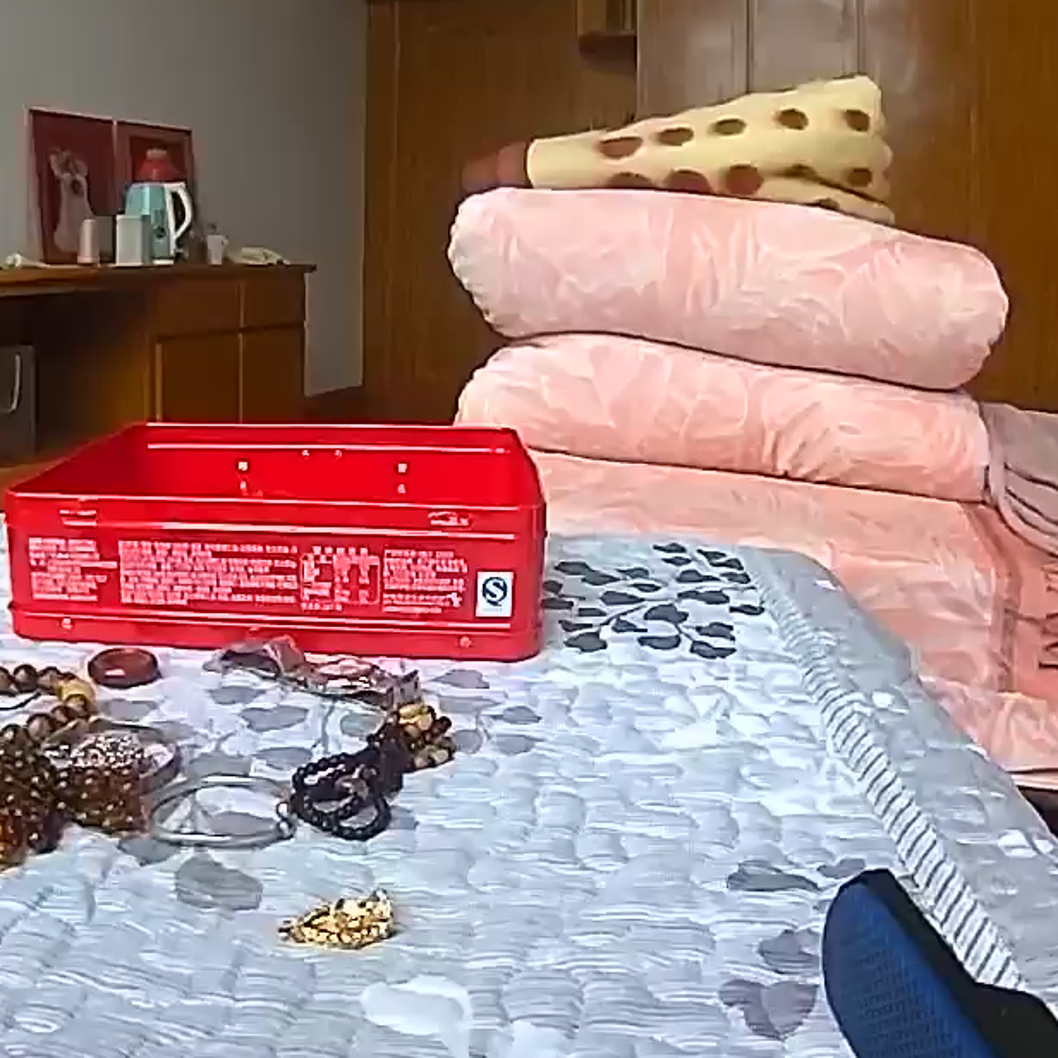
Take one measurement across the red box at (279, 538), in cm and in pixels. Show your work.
Actual size: about 24.2 cm
Endpoints: (8, 531), (544, 545)
Size in pixels = sqrt((544 - 8)^2 + (545 - 531)^2) = 536 px
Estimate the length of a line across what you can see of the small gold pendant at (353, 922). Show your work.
Actual size: about 3.0 cm
Endpoints: (287, 939), (394, 912)
Size in pixels = sqrt((394 - 287)^2 + (939 - 912)^2) = 110 px
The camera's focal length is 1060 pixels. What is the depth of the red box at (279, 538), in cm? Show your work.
Depth = focal length * actual size / size in pixels = 1060 * 24.2 / 536 = 47.9 cm
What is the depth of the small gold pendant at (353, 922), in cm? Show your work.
Depth = focal length * actual size / size in pixels = 1060 * 3.0 / 110 = 28.9 cm
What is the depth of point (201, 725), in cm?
39.6
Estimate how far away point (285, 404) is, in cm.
326.7
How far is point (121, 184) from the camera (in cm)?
304.0
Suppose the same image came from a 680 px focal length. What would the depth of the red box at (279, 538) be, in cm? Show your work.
Depth = focal length * actual size / size in pixels = 680 * 24.2 / 536 = 30.7 cm
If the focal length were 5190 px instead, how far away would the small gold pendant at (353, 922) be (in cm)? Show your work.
Depth = focal length * actual size / size in pixels = 5190 * 3.0 / 110 = 141.5 cm
